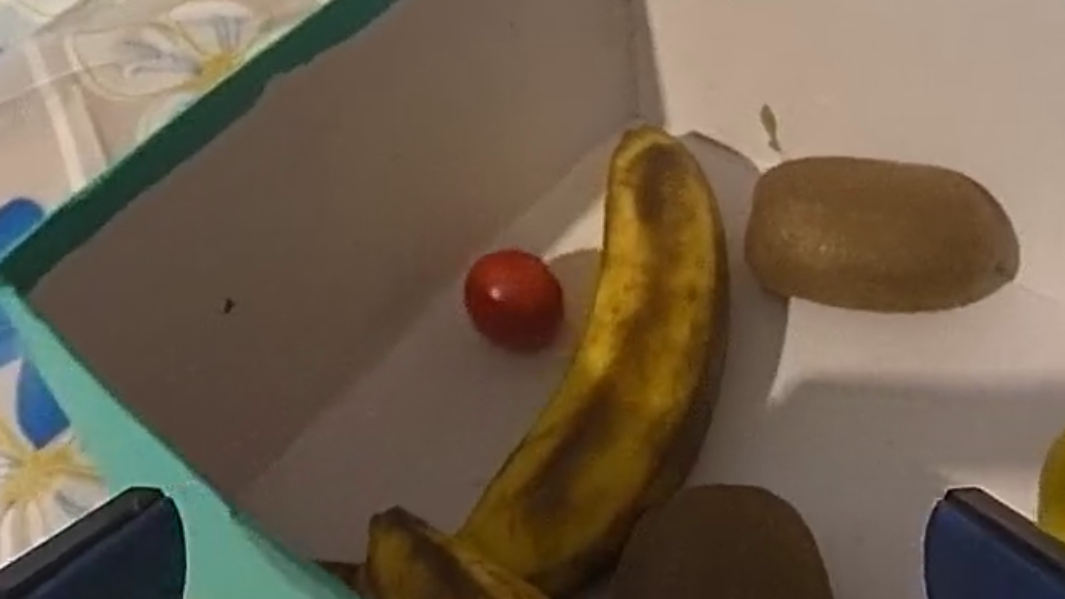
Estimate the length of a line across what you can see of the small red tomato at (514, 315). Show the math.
True span ≈ 2.8 cm
Endpoints: (514, 248), (514, 354)
Span in pixels = 354 - 248 = 106 px
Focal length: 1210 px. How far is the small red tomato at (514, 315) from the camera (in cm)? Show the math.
Distance = focal length * true span / span in pixels = 1210 * 2.8 / 106 = 32.0 cm
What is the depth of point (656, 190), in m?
0.320
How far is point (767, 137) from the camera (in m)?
0.359
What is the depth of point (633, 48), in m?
0.367
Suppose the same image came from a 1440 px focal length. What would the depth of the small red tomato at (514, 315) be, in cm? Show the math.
Distance = focal length * true span / span in pixels = 1440 * 2.8 / 106 = 38.0 cm
